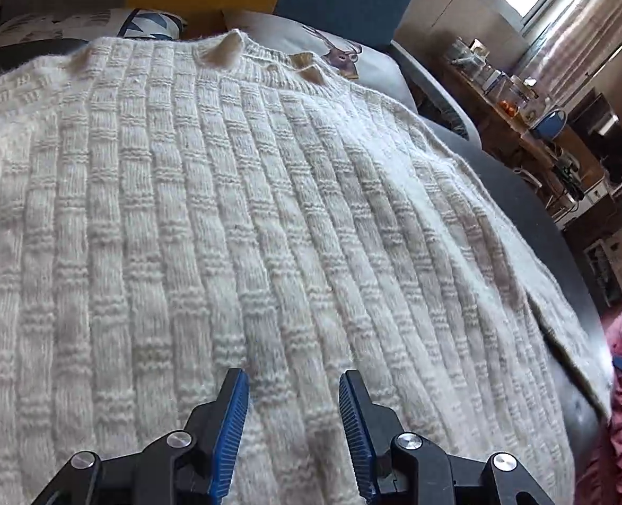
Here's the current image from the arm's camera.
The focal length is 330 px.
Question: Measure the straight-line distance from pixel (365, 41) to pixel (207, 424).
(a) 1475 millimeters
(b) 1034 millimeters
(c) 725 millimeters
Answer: b

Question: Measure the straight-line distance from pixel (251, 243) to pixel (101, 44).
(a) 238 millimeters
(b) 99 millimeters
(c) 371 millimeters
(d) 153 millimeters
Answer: a

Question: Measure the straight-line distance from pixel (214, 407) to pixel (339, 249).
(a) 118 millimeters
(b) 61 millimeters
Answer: a

